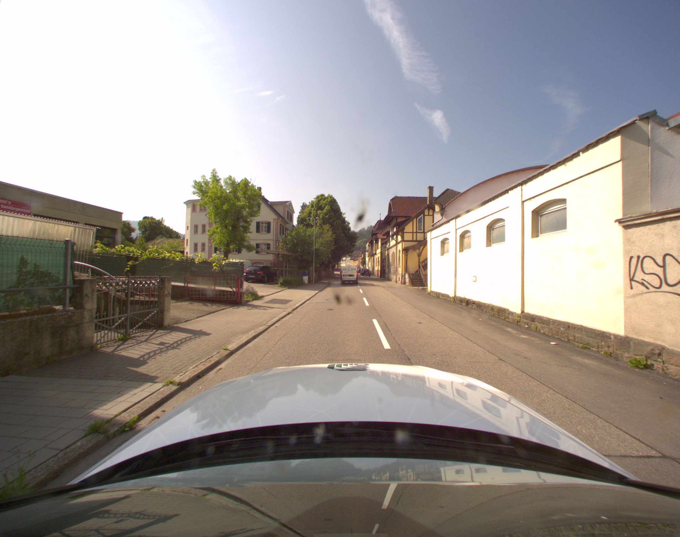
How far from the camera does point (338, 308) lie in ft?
32.7

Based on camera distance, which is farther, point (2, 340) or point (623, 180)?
point (623, 180)

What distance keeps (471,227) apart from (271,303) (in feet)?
28.7

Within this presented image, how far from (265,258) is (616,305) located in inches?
1484

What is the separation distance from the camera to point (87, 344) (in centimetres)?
429

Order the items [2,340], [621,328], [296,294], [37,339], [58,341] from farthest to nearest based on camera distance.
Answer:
[296,294] → [621,328] → [58,341] → [37,339] → [2,340]

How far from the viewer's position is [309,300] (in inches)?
505

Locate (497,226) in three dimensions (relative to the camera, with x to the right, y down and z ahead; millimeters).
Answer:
(5253, -1390, 8765)

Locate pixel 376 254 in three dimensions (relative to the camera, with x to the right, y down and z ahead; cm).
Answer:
(709, -272, 5665)

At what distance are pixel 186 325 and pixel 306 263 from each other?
20.0 metres

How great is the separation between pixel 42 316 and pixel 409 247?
24604 millimetres

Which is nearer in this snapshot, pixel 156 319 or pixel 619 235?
pixel 619 235

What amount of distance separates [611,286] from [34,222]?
53.2ft

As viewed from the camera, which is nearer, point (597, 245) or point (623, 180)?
point (623, 180)

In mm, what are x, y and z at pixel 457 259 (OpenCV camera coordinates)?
(5196, -333, 11675)

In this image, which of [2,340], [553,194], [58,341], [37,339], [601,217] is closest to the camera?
[2,340]

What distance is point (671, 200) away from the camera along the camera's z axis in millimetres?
4234

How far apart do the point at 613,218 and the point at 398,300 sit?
8976 millimetres

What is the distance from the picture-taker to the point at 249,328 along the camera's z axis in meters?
6.29

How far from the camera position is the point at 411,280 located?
2457 centimetres

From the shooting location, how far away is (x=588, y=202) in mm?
5120

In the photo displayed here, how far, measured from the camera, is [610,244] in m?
4.71

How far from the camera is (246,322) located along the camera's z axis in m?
7.00
